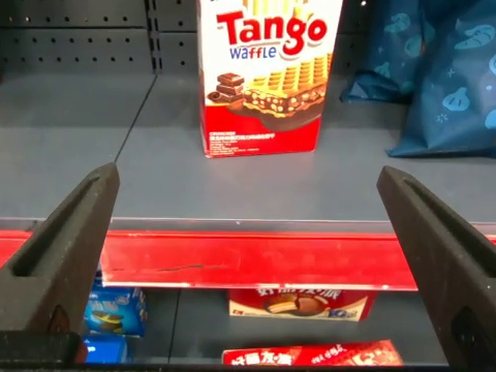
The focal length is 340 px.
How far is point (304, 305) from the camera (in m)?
0.626
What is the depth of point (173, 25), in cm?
46.3
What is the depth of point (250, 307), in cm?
63.7
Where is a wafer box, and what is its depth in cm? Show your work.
Pixel: (265, 73)
Edges: (200, 79), (328, 79)
Size in the image = 328 - 200 = 128 px
Physical size ≈ 11.2 cm
Distance = focal length × physical size / size in the image = 340 × 11.2 / 128 = 29.7 cm
